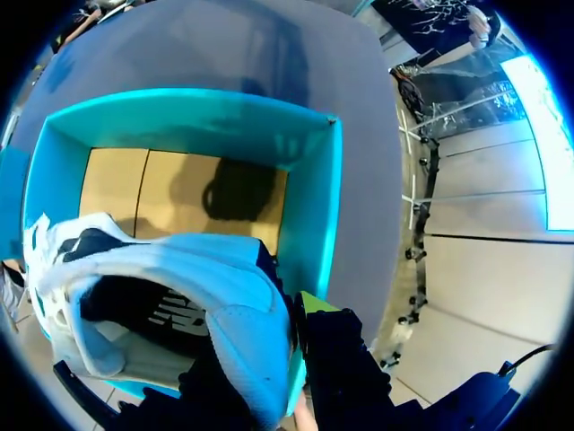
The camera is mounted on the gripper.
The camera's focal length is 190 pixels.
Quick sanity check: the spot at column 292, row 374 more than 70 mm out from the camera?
yep

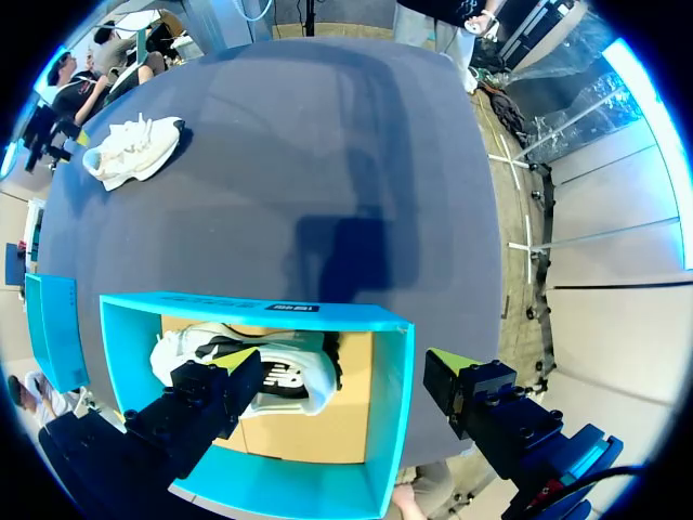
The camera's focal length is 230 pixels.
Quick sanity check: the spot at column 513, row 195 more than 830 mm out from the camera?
yep

